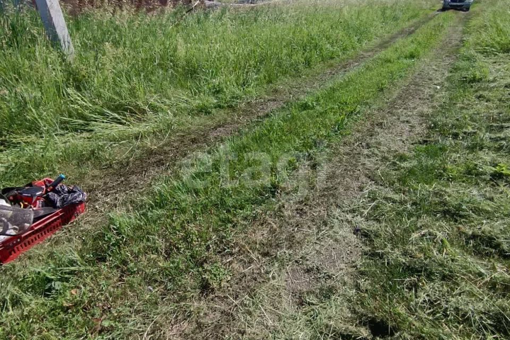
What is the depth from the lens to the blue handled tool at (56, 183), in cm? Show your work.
Edges: (46, 191), (64, 174)
Physical size across the line of sight: about 23.3 cm
Size in the image = sqrt((64 - 46)^2 + (191 - 174)^2) = 25 px
Focal length: about 270 px
Depth = focal length * physical size / size in the image = 270 * 23.3 / 25 = 251.6 cm
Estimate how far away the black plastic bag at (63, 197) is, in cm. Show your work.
Edges: (46, 204), (86, 193)
Physical size across the line of sight: about 38.1 cm
Size in the image = sqrt((86 - 46)^2 + (204 - 193)^2) = 41 px
Depth = focal length * physical size / size in the image = 270 * 38.1 / 41 = 250.9 cm
